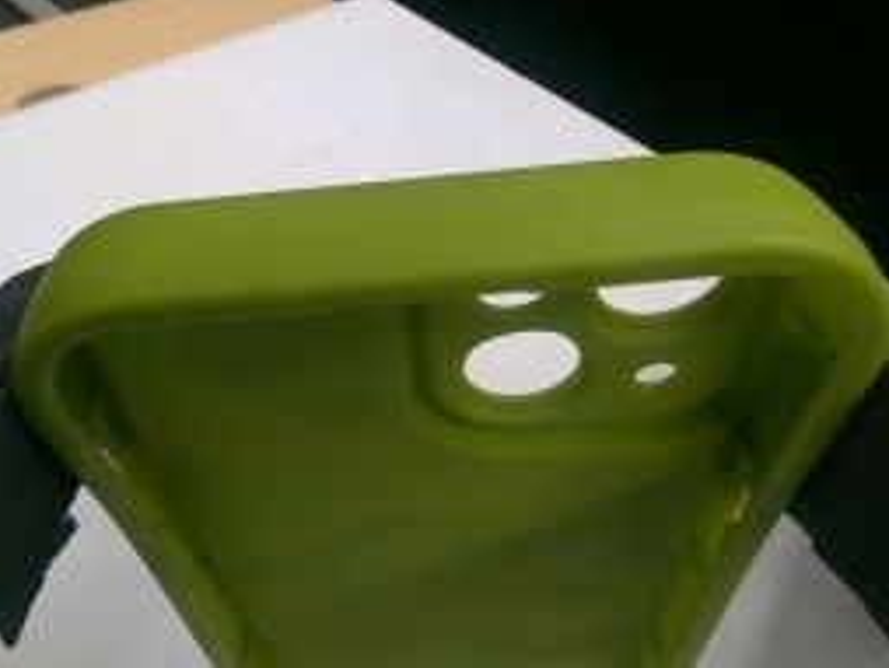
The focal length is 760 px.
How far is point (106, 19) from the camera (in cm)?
48.0
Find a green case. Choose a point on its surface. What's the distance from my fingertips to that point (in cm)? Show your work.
Where the fingertips would meet: at (415, 291), depth ≈ 11.2 cm
Green case: at (379, 515), depth ≈ 9.4 cm
Forward = object depth − fingertip depth = 9.4 − 11.2 = -1.8 cm
Right of the fingertips ≈ -0.6 cm
Down from the fingertips ≈ 2.7 cm
Straight-line distance = √(forward² + right² + down²) = √((-1.8)² + (-0.6)² + 2.7²) = 3.3 cm
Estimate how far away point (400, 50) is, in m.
0.487
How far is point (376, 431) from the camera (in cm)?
8.4
